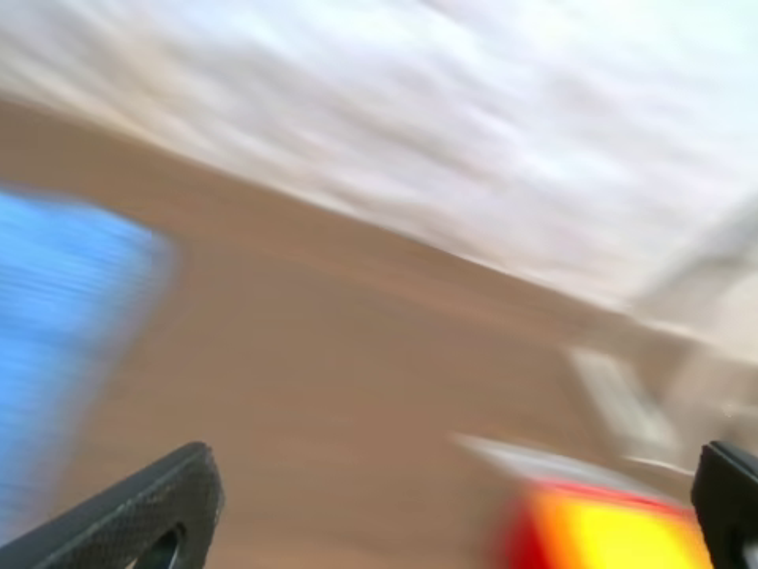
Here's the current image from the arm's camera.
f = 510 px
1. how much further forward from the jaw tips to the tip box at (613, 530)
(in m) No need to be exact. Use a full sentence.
Along the tool axis, the tip box at (613, 530) sits beyond the tool tip by 0.13m.
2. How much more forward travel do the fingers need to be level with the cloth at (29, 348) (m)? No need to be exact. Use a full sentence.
The approach-axis offset between the TCP and the cloth at (29, 348) is 0.15m.
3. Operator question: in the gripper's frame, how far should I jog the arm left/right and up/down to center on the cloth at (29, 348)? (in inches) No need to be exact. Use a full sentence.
Aligning the claw with the cloth at (29, 348) in the gripper frame takes 9in left and 3in down.
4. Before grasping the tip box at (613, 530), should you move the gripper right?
yes
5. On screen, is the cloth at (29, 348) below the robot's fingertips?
No.
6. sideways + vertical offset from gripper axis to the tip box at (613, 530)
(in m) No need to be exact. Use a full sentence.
To center the tip box at (613, 530) on the tool axis, the gripper moves 0.09m right and 0.18m down.
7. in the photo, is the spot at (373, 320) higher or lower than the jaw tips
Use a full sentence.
The spot at (373, 320) is higher in the photo.
